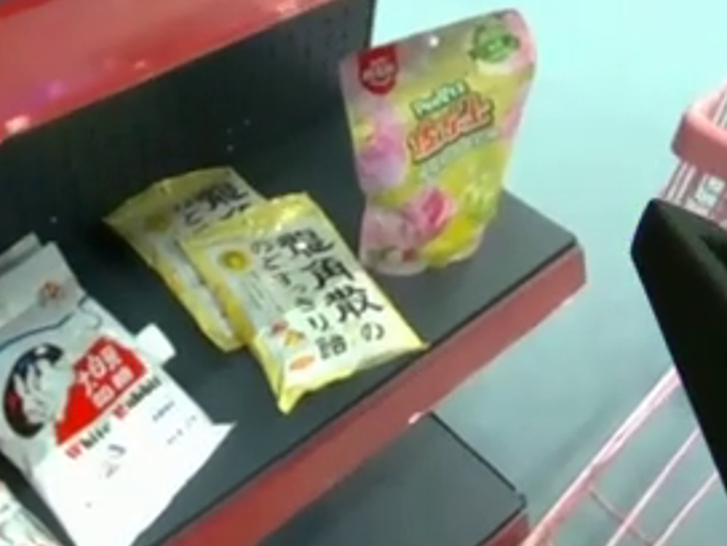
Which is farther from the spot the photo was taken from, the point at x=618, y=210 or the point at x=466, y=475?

point at x=618, y=210

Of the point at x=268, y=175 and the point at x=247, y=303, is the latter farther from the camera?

Nope.

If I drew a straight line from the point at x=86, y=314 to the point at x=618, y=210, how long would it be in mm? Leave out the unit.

1301

